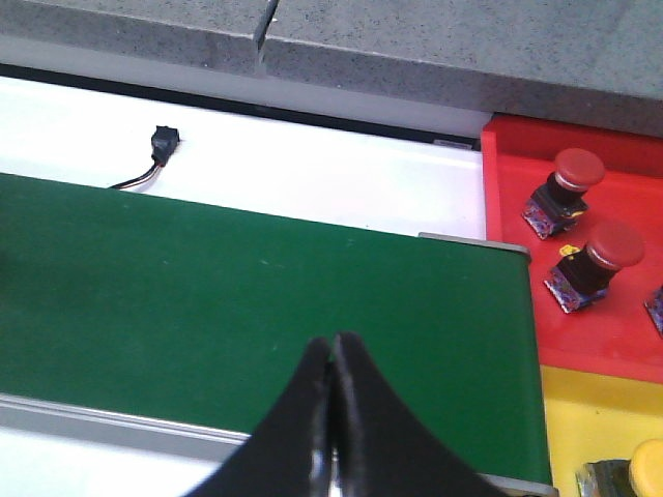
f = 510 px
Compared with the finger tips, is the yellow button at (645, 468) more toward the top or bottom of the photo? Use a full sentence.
The yellow button at (645, 468) is closer to the bottom edge than the finger tips.
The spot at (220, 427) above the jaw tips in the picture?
No.
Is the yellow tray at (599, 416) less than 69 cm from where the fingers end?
Yes
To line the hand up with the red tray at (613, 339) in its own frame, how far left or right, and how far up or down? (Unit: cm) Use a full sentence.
It's 21.2 cm to the right and 13.9 cm down in the gripper's frame.
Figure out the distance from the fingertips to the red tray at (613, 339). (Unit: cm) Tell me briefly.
35.1 cm in a straight line.
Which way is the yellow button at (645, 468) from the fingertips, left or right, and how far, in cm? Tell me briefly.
Approximately 16.0 cm to the right.
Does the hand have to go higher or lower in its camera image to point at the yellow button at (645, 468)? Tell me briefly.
Down from the camera's view.
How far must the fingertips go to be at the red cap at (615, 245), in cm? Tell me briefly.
About 30.4 cm from the red cap at (615, 245).
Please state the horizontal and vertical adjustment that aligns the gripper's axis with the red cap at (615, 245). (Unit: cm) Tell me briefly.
You'd move 19.1 cm to the right and 5.8 cm down.
